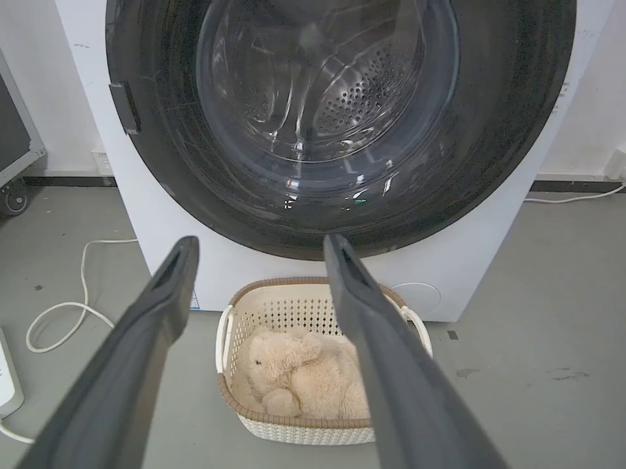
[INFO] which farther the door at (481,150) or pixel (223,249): pixel (223,249)
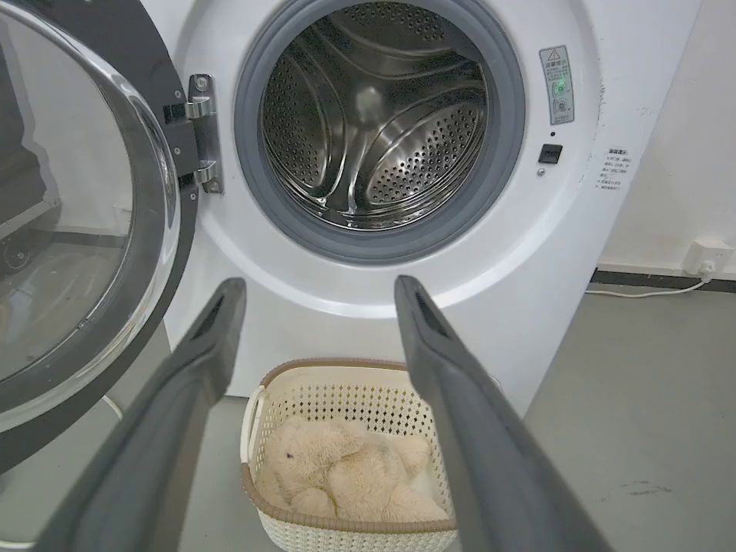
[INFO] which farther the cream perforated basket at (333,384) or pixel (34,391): cream perforated basket at (333,384)
